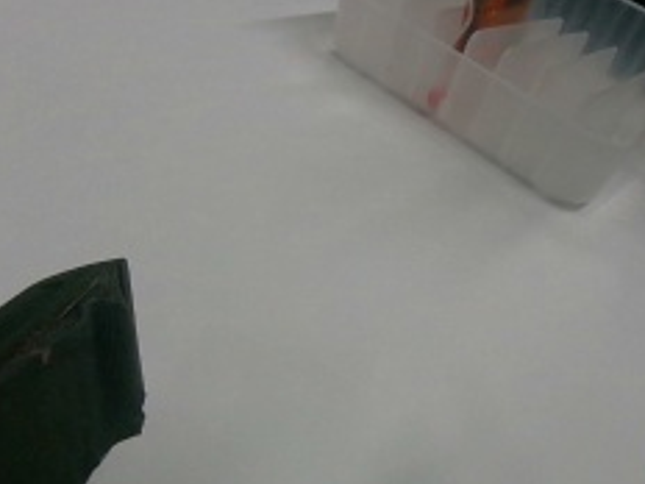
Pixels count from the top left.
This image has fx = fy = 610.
<question>Depth-wise, which is further back, the spot at (282, 246) or the spot at (607, 126)? Use a full sentence.</question>
<answer>Depth comparison of the spot at (282, 246) and the spot at (607, 126): the farther is the spot at (607, 126).</answer>
<question>Depth-wise, which is further back, the bin at (526, 84) or the spot at (229, 304)? Use a full sentence.</question>
<answer>Depth comparison of the bin at (526, 84) and the spot at (229, 304): the farther is the bin at (526, 84).</answer>
<question>Depth-wise, which is further back, the spot at (493, 276) or the spot at (418, 115)? Use a full sentence.</question>
<answer>Depth comparison of the spot at (493, 276) and the spot at (418, 115): the farther is the spot at (418, 115).</answer>
<question>Depth-wise, which is further back, the spot at (454, 31) or the spot at (184, 440)? Use a full sentence.</question>
<answer>Depth comparison of the spot at (454, 31) and the spot at (184, 440): the farther is the spot at (454, 31).</answer>
<question>Now find how far the spot at (282, 246) is from the bin at (526, 84). No need to be exact. Use a full sentence.</question>
<answer>The 3D distance between the bin at (526, 84) and the spot at (282, 246) comes to 18 centimetres.</answer>
<question>What distance is there between the spot at (454, 31) and the spot at (418, 115)? No need to be exact. Use a full sentence.</question>
<answer>The Euclidean distance from the spot at (454, 31) to the spot at (418, 115) measures 6 centimetres.</answer>
<question>How far would I have to move to get from the spot at (607, 126) to the spot at (229, 304) in a straight line? No need to be exact. Use a full sentence.</question>
<answer>The distance separating the spot at (607, 126) and the spot at (229, 304) is roughly 25 centimetres.</answer>
